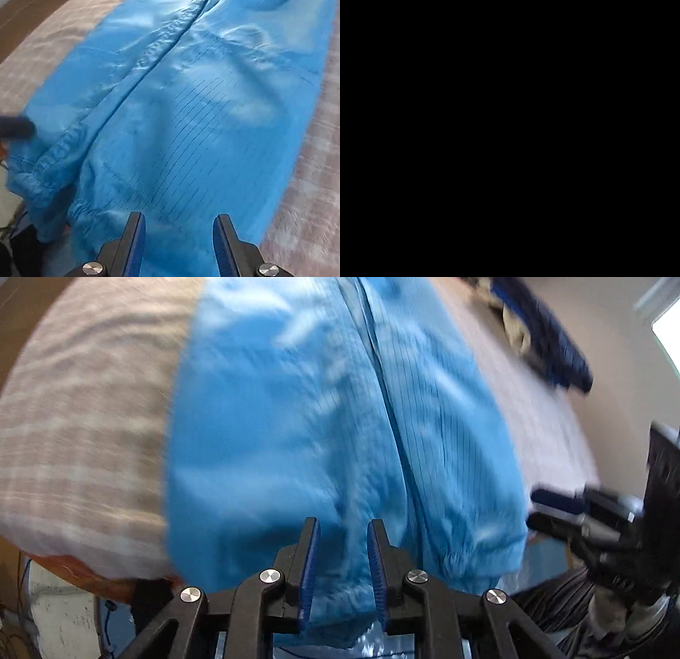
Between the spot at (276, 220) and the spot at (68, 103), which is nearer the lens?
Measured from the camera, the closer of the spot at (68, 103) and the spot at (276, 220) is the spot at (276, 220).
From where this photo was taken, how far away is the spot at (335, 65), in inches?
The spot at (335, 65) lies at roughly 8.6 in from the camera.
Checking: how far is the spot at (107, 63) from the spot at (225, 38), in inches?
The spot at (107, 63) and the spot at (225, 38) sit about 5.0 in from each other.
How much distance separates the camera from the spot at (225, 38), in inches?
The spot at (225, 38) sits 9.7 in from the camera.
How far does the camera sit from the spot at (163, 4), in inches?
Measured from the camera, the spot at (163, 4) is 13.2 in away.
